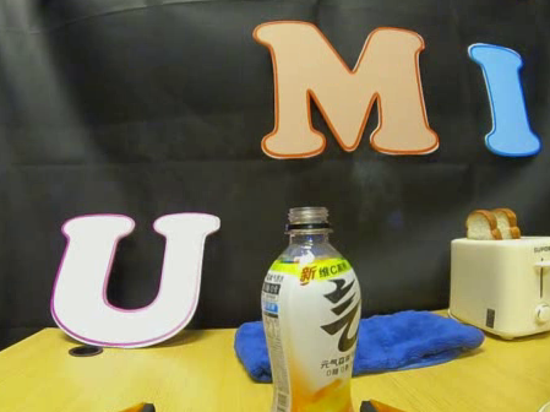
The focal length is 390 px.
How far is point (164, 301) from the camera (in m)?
0.629
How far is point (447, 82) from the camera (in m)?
0.722
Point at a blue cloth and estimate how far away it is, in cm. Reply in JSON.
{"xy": [410, 339], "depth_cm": 45.9}
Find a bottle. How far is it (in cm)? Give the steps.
Position in the image: (312, 281)
Edge pixels: (266, 340), (357, 340)
Apparent span = 357 − 266 = 91 px
True span ≈ 5.2 cm
Depth = focal length × true span / apparent span = 390 × 5.2 / 91 = 22.3 cm
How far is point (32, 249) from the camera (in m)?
0.655
